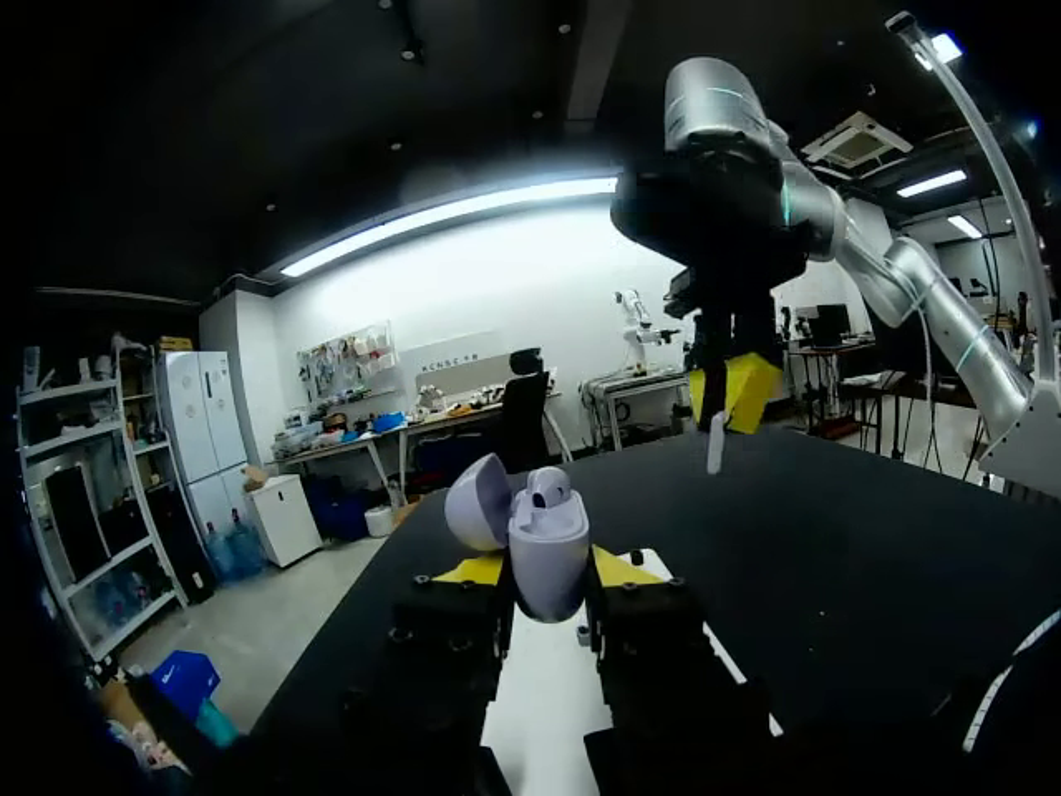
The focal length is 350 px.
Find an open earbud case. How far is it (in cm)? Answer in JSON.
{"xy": [547, 544], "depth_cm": 9.2}
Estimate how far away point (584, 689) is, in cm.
16.0
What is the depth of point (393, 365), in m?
2.984
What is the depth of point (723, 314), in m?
0.190
